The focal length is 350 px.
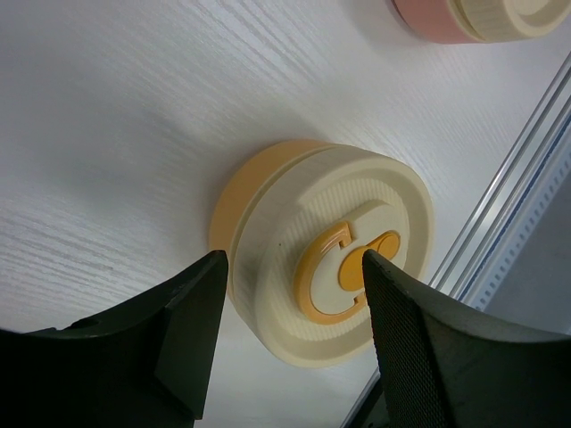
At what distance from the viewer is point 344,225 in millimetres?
162

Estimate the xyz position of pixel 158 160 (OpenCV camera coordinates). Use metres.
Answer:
(-0.065, -0.027, 0.171)

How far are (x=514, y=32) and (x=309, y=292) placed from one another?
0.569ft

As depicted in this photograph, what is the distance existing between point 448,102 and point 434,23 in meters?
0.080

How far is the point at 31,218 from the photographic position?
15.1 centimetres

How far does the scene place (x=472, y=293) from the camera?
0.387 m

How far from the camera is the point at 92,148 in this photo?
0.507 ft

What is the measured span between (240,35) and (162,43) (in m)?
0.038

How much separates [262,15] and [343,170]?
0.303 feet

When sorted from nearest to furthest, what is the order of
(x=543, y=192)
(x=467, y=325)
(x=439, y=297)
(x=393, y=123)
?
(x=467, y=325)
(x=439, y=297)
(x=393, y=123)
(x=543, y=192)

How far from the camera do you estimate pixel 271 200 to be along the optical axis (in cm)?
15.2

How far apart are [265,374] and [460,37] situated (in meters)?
0.261

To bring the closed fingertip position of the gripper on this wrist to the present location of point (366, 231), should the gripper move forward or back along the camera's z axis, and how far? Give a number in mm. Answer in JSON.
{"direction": "forward", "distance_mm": 21}

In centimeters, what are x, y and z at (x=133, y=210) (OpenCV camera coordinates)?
(-7.8, -0.2, 17.3)

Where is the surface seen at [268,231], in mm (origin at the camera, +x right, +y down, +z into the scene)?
(-9, 7, 146)

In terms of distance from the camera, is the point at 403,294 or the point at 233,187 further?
the point at 233,187

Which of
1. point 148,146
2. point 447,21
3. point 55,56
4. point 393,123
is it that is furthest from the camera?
point 393,123

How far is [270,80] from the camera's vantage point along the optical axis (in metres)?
0.188

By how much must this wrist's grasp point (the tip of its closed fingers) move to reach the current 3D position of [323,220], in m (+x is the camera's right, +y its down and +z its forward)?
(0.014, -0.016, 0.010)

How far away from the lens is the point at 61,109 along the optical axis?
0.144m

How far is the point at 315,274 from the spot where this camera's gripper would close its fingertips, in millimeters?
18

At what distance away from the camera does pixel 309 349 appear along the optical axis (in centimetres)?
18.0

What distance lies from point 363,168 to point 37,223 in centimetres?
14.7

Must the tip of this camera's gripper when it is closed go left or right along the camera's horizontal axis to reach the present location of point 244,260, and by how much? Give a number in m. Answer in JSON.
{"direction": "left", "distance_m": 0.022}

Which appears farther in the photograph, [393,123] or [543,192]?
[543,192]

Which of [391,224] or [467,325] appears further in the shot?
[391,224]

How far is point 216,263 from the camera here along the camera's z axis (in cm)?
13.1
